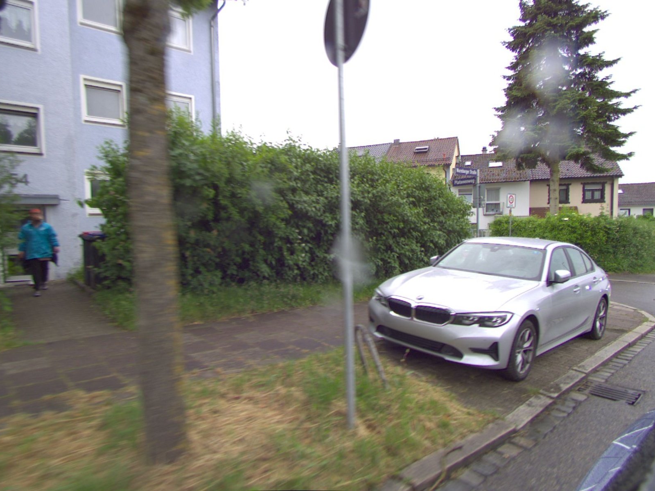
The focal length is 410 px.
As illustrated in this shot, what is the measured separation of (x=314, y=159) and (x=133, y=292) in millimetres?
4593

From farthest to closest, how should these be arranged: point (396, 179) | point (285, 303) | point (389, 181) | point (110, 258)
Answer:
point (396, 179), point (389, 181), point (285, 303), point (110, 258)

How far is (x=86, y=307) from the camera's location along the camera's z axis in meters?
6.40

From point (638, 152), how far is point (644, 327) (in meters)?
21.4

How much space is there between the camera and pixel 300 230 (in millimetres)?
8204

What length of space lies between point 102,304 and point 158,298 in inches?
44.9

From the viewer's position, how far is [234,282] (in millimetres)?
7804

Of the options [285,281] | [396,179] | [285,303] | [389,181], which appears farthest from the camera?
[396,179]

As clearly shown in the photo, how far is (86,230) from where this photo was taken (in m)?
7.76

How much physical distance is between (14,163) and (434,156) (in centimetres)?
3181

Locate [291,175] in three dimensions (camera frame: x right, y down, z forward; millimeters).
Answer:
(-747, -1375, 8236)

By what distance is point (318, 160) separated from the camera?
8998mm

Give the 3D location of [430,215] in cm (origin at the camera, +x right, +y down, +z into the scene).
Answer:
(284, -80, 1158)

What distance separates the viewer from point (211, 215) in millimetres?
6440

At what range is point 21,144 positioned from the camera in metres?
10.0

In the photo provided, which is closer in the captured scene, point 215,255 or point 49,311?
point 49,311

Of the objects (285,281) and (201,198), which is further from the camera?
(285,281)

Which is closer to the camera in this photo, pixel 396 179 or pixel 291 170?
pixel 291 170

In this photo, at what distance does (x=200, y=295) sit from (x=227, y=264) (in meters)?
1.01

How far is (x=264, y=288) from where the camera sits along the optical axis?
7774mm

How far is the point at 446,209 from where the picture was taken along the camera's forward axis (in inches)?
488

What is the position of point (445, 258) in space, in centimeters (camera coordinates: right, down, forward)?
(173, 19, 616)

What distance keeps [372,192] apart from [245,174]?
3634 millimetres
